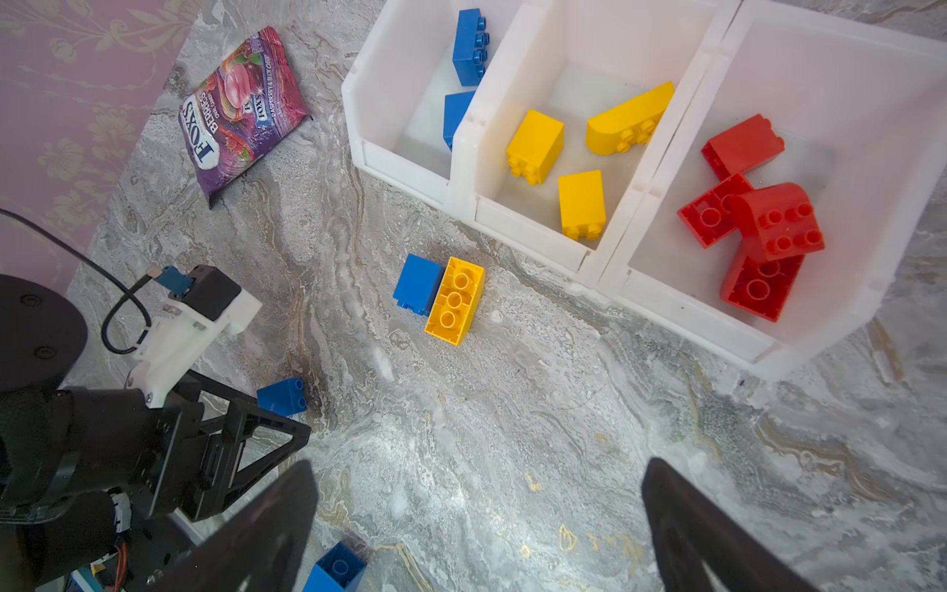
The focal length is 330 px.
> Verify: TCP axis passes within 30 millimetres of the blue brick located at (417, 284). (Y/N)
N
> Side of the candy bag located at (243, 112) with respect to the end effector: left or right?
left
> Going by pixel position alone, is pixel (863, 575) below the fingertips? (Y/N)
Y
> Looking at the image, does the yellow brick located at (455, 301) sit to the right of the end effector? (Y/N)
N
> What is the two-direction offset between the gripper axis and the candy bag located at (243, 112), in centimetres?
left by 25.1 centimetres, then up by 8.8 centimetres
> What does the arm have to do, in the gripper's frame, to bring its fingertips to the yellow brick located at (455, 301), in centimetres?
left by 1.8 centimetres, then down by 4.7 centimetres, then forward by 18.8 centimetres
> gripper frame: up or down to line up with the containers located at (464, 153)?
up
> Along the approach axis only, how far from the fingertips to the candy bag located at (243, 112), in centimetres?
around 33.5 centimetres
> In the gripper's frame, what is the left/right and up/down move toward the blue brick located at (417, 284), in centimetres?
left by 4.9 centimetres, then down by 3.2 centimetres
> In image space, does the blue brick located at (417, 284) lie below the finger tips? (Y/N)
N
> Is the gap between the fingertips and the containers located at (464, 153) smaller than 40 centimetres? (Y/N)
Y
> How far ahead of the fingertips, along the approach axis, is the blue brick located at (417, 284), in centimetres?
around 18.9 centimetres
